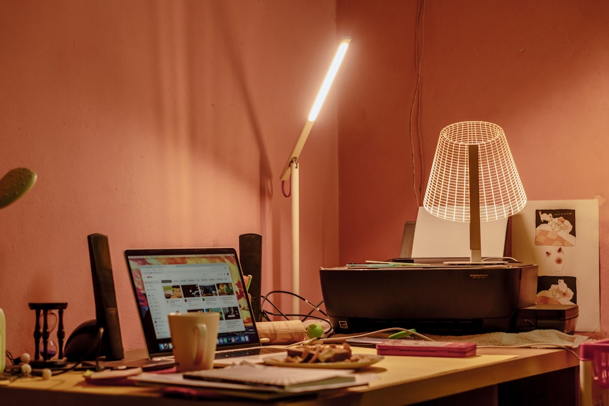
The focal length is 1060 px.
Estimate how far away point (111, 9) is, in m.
2.043
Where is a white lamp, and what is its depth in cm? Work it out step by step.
Position in the image: (295, 179)
Endpoints: (292, 310), (341, 40)
Size in the image = sqrt((341 - 292)^2 + (310 - 40)^2) = 274 px
Physical size: about 61.6 cm
Depth = focal length * physical size / size in the image = 1060 * 61.6 / 274 = 238.3 cm
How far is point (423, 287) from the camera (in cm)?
202.7
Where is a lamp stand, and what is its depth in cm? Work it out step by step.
Position in the image: (296, 236)
Endpoints: (295, 159), (296, 318)
Size in the image = sqrt((296 - 295)^2 + (318 - 159)^2) = 159 px
Physical size: about 35.8 cm
Depth = focal length * physical size / size in the image = 1060 * 35.8 / 159 = 238.7 cm
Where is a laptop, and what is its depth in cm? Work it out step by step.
Position in the image: (194, 294)
Endpoints: (125, 256), (283, 351)
Size in the image = sqrt((283 - 125)^2 + (351 - 256)^2) = 184 px
Physical size: about 32.2 cm
Depth = focal length * physical size / size in the image = 1060 * 32.2 / 184 = 185.5 cm
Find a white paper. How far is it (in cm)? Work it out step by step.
Position in the image: (455, 237)
Endpoints: (415, 236), (505, 238)
Size in the image = sqrt((505 - 415)^2 + (238 - 236)^2) = 90 px
Physical size: about 19.9 cm
Depth = focal length * physical size / size in the image = 1060 * 19.9 / 90 = 234.4 cm
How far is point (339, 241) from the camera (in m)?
2.728
